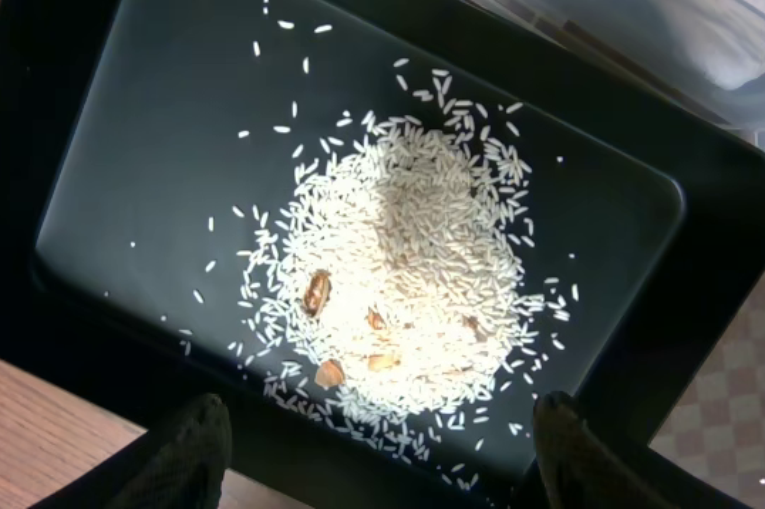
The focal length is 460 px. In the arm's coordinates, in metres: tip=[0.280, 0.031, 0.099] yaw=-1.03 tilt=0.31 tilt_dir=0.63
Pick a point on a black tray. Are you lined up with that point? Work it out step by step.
Black tray: pixel (660, 202)
Where the gripper would land: (381, 298)
Gap right in the picture ≈ 0.115 m
Gap up in the picture ≈ 0.043 m
Picture right, in the arm's axes = (cos(yaw), sin(yaw)) = (cos(-1.03), sin(-1.03)) = (0.515, -0.857)
Picture up, in the arm's axes = (-sin(yaw), cos(yaw)) = (0.857, 0.515)
Move = gap right × picture right + gap up × picture up = 0.115 × (0.515, -0.857) + 0.043 × (0.857, 0.515) = (0.096, -0.076) m
Target = tip + move = (0.280, 0.031) + (0.096, -0.076) = (0.376, -0.045) m
Distance to move = √(0.096² + (-0.076)²) = 0.122 m
Lined up (within 0.02 m)? 0.122 ≥ 0.02, so no
